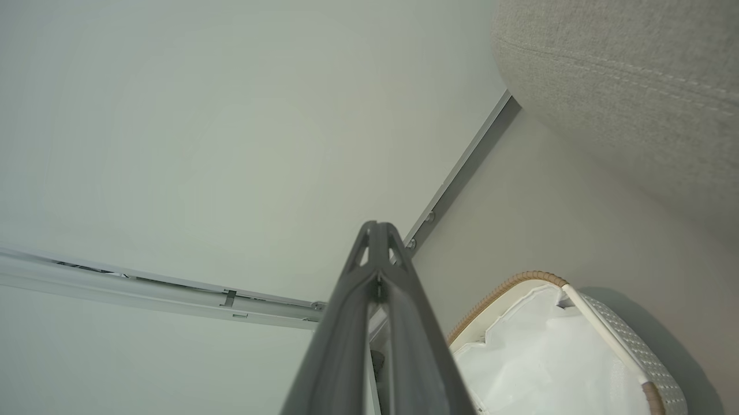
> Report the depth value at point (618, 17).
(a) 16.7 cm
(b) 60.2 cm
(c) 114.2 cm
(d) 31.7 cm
(a)
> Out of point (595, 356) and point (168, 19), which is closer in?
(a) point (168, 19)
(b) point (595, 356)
(b)
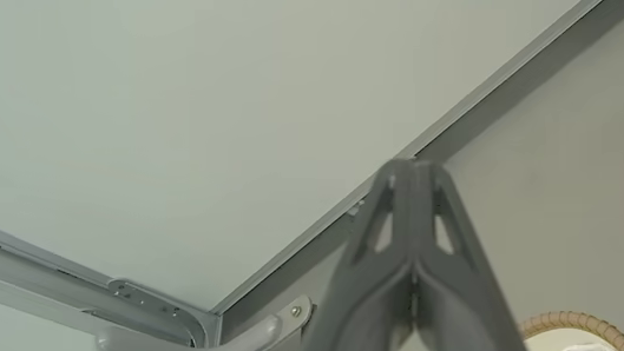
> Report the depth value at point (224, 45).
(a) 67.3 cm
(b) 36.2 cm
(a)
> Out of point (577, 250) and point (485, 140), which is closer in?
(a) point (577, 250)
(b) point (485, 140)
(a)
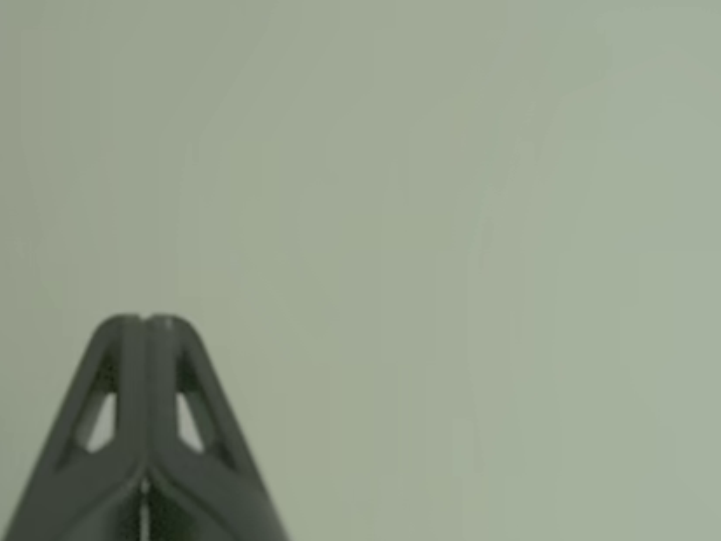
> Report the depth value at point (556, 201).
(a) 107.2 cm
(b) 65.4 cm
(b)
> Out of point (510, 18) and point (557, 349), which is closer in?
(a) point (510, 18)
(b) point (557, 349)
(a)
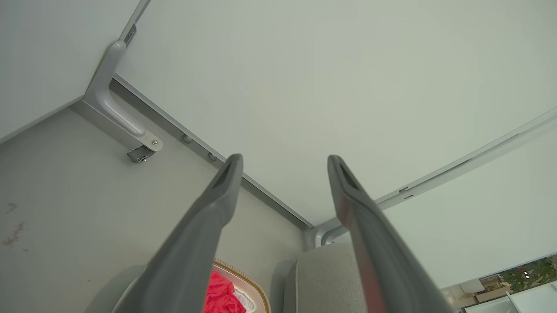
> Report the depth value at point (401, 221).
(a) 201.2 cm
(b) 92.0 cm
(b)
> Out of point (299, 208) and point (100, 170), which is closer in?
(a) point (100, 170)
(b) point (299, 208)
(a)
